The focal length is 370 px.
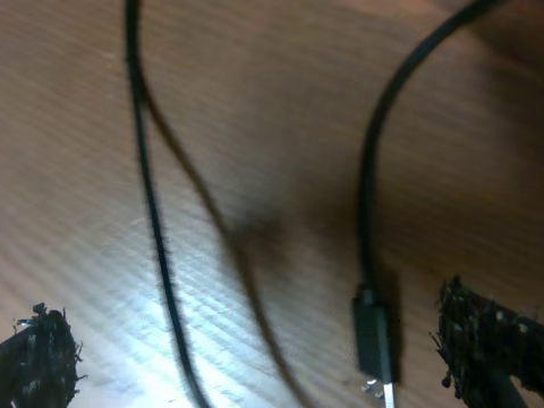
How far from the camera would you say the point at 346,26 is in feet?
0.476

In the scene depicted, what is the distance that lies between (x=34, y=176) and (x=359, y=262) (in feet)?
0.490

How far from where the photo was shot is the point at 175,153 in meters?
0.153

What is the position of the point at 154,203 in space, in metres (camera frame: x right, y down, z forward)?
(-0.050, 0.000, 0.154)

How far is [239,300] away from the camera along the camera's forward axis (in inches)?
5.86

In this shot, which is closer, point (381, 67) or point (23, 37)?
point (381, 67)

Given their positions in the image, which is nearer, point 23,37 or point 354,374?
point 354,374

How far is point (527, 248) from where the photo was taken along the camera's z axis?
0.136 meters

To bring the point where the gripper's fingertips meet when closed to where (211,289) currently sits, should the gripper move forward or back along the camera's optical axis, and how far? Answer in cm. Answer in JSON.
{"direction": "forward", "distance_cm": 5.6}

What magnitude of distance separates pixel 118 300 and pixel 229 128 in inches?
3.49

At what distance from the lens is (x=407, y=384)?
0.459ft

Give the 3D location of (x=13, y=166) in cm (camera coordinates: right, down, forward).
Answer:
(-12.3, -1.8, 16.4)

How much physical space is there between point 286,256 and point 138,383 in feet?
0.278

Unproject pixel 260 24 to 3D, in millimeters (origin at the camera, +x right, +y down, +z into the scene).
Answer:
(-5, -73, 150)

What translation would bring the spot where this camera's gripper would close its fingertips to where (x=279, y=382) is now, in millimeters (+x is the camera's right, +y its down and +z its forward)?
(11, 36, 52)

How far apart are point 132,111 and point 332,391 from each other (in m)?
0.141

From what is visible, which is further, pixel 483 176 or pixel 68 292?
pixel 68 292

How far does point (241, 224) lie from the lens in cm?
14.9

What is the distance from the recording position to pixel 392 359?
0.139 m

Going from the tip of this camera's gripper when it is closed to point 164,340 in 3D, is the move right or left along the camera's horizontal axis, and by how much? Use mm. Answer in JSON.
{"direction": "left", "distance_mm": 38}

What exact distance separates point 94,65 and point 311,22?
97 mm

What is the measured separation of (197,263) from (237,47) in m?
0.091

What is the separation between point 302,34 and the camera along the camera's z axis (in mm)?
147

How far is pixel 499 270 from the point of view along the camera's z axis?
0.450ft

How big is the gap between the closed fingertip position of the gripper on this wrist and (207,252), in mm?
61
